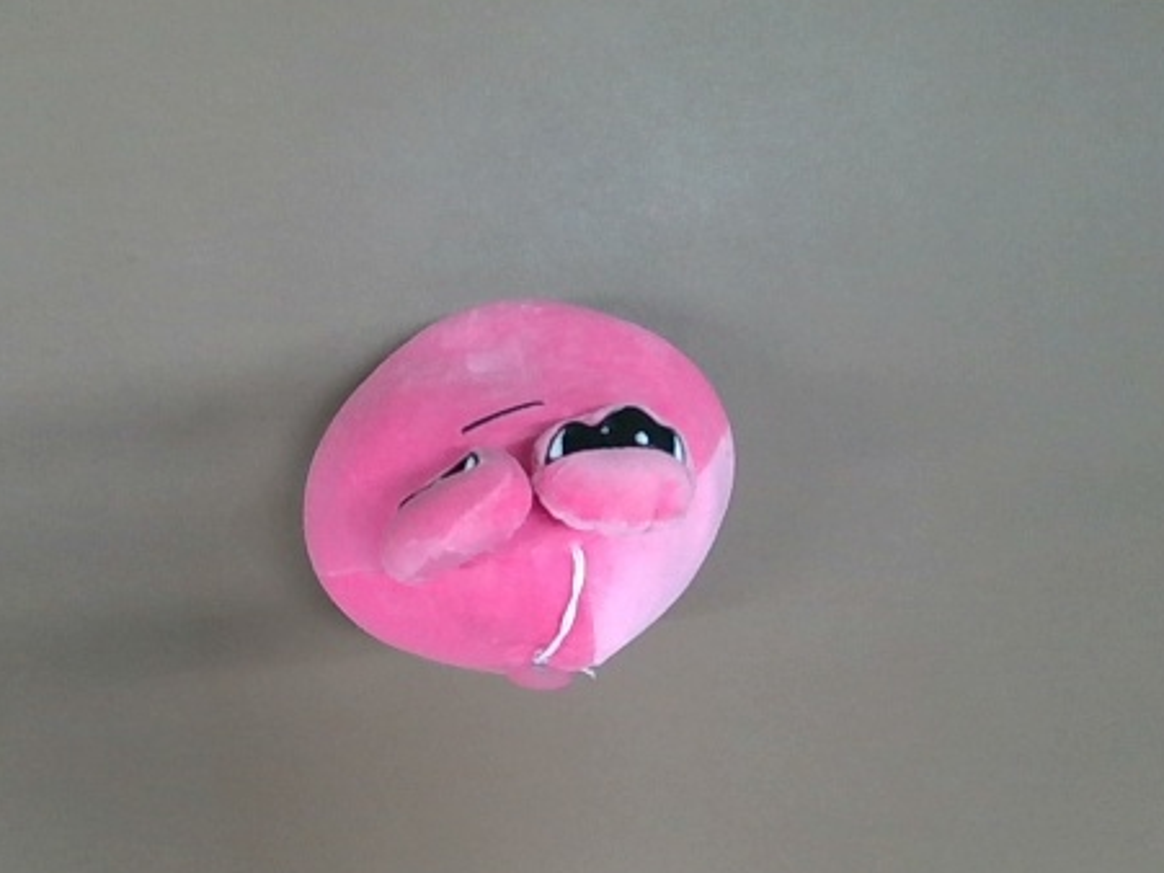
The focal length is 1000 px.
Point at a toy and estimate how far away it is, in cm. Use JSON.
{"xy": [522, 481], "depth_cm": 34.0}
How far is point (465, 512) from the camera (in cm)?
33.1
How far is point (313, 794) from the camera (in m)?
0.57
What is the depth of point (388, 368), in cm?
43.6
